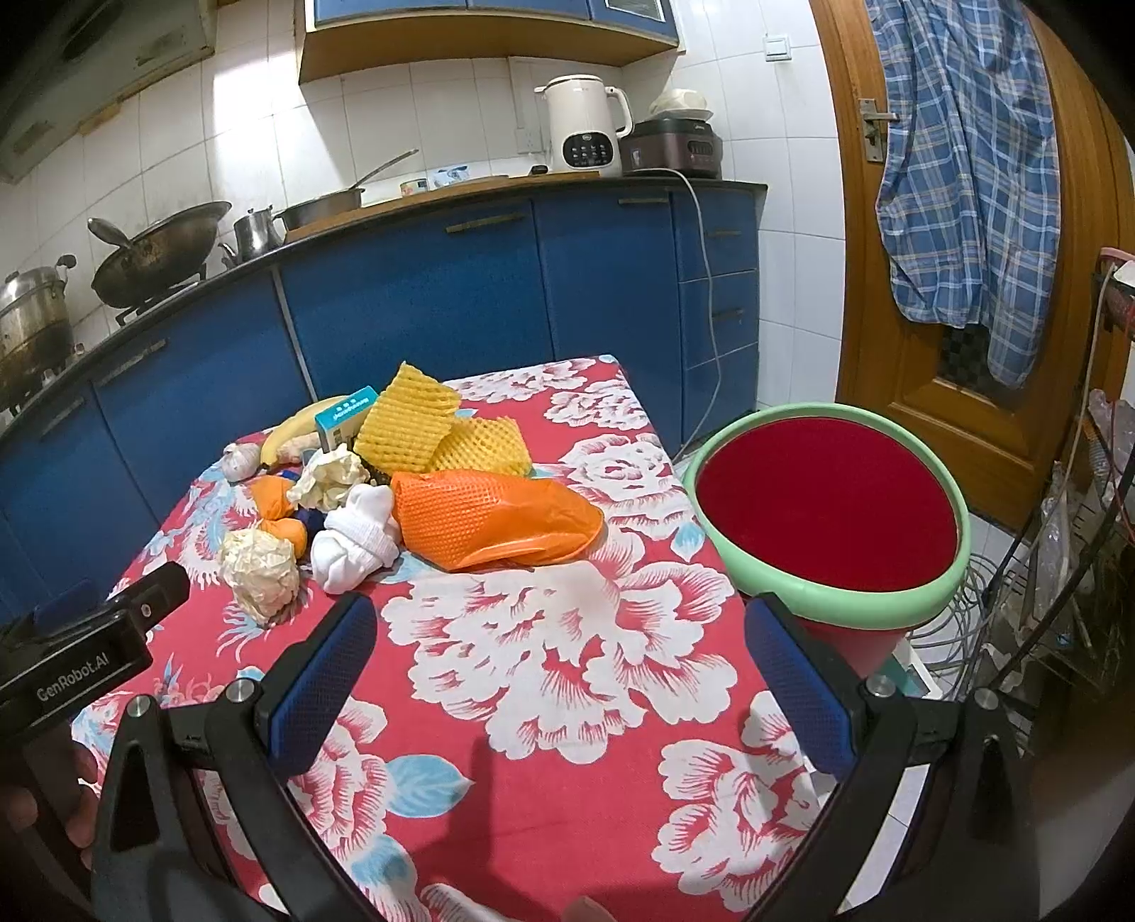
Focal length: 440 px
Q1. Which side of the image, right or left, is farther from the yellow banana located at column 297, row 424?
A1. right

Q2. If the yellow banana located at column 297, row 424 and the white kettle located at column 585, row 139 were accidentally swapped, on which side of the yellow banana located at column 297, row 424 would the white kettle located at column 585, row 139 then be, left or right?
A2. left

